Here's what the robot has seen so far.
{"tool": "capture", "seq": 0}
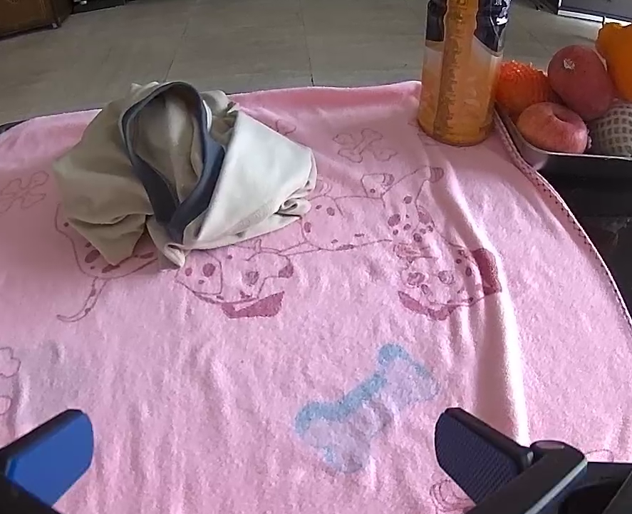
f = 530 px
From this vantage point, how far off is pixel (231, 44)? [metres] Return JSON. {"result_m": 1.72}
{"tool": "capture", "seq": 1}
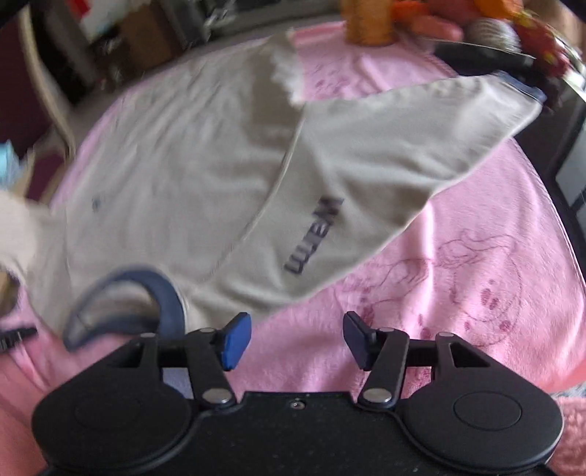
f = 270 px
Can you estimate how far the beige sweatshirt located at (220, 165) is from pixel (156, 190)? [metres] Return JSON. {"result_m": 0.08}
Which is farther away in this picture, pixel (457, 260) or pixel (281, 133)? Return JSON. {"result": "pixel (281, 133)"}
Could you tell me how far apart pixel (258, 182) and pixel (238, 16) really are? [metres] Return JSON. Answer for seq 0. {"result_m": 1.77}
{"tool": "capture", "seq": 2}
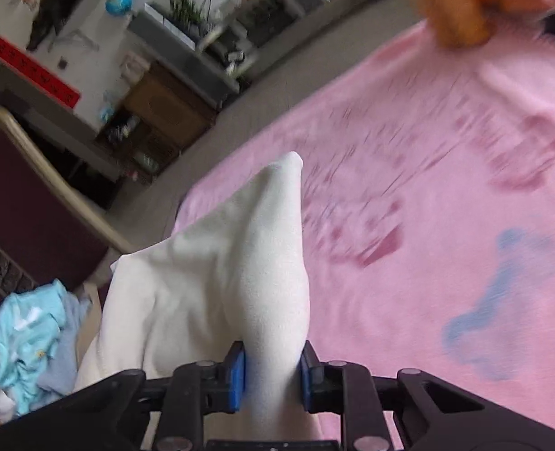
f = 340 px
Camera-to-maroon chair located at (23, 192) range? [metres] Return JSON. {"result_m": 0.56}
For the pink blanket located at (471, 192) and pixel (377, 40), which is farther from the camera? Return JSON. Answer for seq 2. {"result": "pixel (377, 40)"}
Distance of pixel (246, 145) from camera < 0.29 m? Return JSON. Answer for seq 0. {"result": false}
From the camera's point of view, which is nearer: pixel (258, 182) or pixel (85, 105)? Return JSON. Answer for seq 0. {"result": "pixel (258, 182)"}
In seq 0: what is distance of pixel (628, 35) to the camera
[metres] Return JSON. {"result_m": 0.50}
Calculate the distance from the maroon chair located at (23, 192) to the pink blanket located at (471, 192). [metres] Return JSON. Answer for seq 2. {"result_m": 0.76}
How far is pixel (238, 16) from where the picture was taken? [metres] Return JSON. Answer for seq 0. {"result_m": 1.93}
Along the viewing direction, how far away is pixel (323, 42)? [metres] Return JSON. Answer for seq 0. {"result_m": 1.72}
